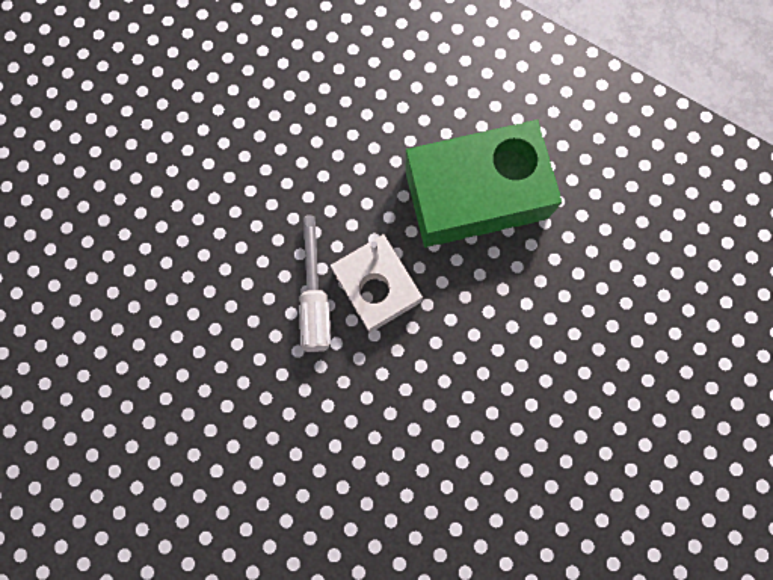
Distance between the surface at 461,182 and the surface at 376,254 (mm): 89
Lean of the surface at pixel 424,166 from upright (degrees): 90
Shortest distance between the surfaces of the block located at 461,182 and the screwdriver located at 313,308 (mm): 85
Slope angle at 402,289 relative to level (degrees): 0
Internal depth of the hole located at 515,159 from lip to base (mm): 26
